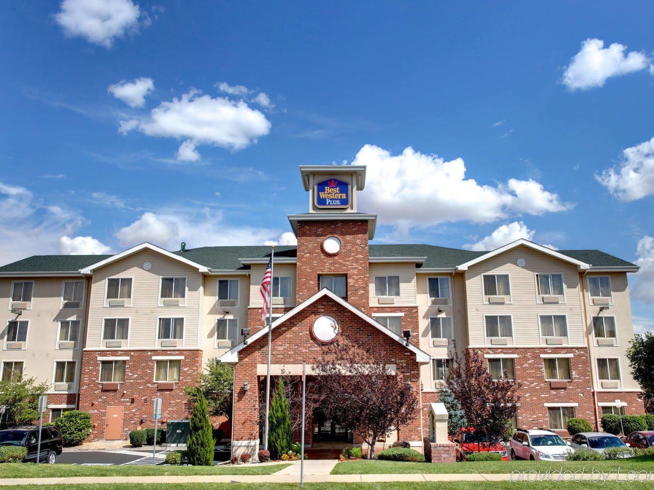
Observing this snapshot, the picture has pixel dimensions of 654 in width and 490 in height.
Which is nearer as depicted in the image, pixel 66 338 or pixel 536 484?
pixel 536 484

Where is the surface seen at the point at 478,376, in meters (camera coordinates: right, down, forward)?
(6.50, 5.65, 22.64)

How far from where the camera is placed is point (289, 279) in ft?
119

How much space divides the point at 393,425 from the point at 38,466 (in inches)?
488

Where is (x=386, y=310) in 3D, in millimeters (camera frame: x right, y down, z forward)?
(4028, 4432, 35918)

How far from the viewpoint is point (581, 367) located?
3448 centimetres

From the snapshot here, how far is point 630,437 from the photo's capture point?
24.8m

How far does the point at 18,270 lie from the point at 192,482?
31020 millimetres

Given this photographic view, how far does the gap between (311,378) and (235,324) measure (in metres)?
14.5

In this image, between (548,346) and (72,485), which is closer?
(72,485)

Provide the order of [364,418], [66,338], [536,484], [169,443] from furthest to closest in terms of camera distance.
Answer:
[66,338], [169,443], [364,418], [536,484]

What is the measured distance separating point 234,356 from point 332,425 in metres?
8.62

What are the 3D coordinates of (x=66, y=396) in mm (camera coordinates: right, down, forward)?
(-17851, 10382, 36775)

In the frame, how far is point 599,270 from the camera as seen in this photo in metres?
37.2

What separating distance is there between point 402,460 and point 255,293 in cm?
1957

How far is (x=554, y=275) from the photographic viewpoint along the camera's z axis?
3650 cm

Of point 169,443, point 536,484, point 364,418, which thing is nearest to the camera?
point 536,484

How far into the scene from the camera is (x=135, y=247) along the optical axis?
1480 inches

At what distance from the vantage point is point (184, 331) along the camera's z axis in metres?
36.6

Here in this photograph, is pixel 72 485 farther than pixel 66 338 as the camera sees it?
No

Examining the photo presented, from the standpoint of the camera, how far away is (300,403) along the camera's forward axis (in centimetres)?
2329

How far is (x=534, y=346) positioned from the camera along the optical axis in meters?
35.2

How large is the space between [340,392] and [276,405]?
3127mm
